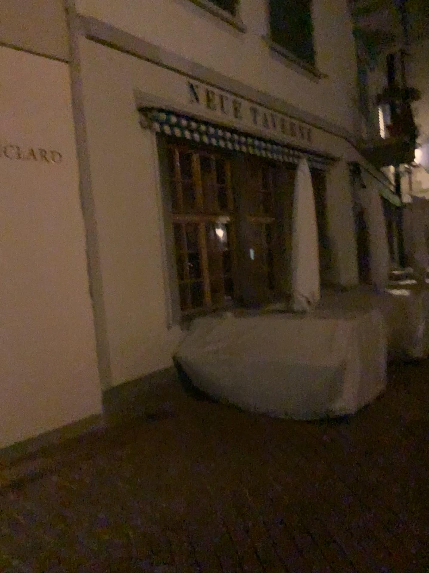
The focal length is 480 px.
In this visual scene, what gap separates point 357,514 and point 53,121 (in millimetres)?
3713

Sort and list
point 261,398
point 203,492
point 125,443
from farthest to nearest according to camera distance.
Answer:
point 261,398 → point 125,443 → point 203,492

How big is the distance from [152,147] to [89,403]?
2615 mm

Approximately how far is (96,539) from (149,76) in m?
4.23

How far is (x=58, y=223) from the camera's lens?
4082 millimetres

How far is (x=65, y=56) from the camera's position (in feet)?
13.6

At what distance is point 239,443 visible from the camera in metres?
3.91

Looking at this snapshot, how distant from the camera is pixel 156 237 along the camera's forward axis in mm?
4984

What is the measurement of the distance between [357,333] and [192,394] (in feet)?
5.91

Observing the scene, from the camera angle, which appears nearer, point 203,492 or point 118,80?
point 203,492

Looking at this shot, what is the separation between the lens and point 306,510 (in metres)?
2.86

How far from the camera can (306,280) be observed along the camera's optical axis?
15.3 ft

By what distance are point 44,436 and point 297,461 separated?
2037 mm

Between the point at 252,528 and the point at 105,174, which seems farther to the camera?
the point at 105,174

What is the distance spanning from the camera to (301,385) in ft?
13.5

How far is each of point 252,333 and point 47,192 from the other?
229cm

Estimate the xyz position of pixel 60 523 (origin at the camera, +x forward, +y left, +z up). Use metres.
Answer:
(2.79, 0.89, -1.41)

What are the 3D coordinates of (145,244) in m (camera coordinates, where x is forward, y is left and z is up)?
(4.86, 0.69, 0.37)

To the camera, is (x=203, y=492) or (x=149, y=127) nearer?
(x=203, y=492)

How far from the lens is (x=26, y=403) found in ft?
12.5

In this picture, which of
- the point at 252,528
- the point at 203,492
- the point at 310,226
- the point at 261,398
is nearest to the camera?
the point at 252,528

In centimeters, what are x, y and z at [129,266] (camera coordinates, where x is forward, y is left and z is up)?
(468, 82, 13)

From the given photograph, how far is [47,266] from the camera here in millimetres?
3992
